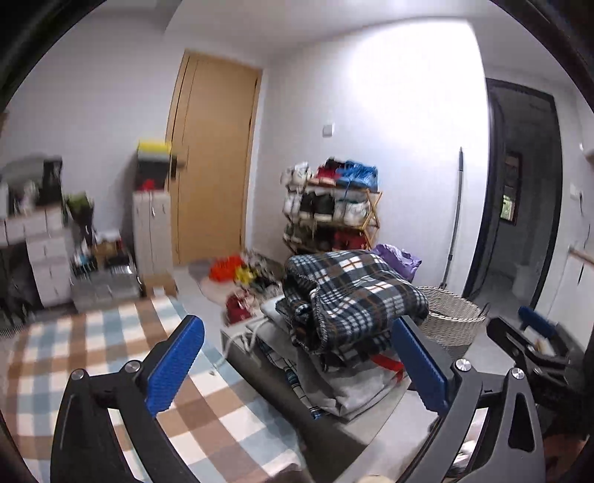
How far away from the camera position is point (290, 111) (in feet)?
6.05

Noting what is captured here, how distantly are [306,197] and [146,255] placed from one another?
3.865ft

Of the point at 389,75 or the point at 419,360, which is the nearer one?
the point at 419,360

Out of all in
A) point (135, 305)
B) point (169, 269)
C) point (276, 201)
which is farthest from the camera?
point (276, 201)

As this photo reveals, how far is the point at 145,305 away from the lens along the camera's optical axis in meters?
0.62

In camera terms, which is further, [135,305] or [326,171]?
[326,171]

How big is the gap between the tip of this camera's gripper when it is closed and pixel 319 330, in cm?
17.0

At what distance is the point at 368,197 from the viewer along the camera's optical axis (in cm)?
122.7

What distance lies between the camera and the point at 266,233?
229.3cm

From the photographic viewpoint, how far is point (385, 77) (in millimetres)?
1158

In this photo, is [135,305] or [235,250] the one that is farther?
[235,250]

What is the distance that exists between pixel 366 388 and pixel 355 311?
0.15 meters

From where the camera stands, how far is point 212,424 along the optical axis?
305 millimetres

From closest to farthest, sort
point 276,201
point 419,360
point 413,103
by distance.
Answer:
point 419,360
point 413,103
point 276,201

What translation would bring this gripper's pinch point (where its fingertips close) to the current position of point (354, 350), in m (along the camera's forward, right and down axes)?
(0.205, 0.087, 0.120)

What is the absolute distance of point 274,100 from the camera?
6.461 ft

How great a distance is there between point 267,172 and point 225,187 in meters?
0.45

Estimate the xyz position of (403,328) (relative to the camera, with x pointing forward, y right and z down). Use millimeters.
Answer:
(99, 50, 37)

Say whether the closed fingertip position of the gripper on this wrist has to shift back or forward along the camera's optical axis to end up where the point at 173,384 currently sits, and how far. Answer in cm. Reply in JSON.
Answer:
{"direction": "back", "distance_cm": 5.4}

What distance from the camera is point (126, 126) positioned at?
4.175ft

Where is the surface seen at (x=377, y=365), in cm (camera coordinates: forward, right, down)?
(37.5, 14.3, 20.8)

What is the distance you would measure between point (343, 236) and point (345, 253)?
0.93m

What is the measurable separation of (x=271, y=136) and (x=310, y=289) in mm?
2123

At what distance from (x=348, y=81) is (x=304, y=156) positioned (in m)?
0.74

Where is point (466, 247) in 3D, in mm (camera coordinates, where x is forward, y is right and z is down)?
(1023, 916, -36)

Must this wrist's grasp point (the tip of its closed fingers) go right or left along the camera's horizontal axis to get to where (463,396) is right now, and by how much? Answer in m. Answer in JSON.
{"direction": "right", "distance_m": 0.055}

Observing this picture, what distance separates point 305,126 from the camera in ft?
5.75
